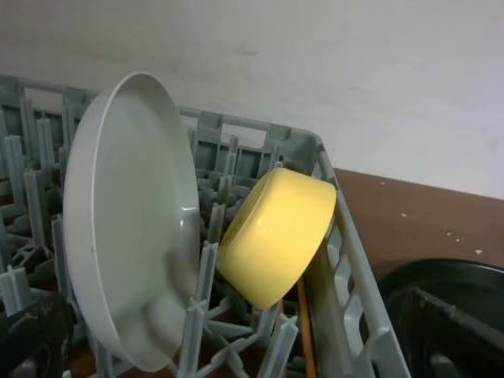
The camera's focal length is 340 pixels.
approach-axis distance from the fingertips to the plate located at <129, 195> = 14.1 cm
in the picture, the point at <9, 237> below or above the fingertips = above
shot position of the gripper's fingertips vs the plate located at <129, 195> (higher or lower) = lower
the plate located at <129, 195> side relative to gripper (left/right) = left
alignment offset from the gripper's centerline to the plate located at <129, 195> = left 7.6 cm; down 3.6 cm
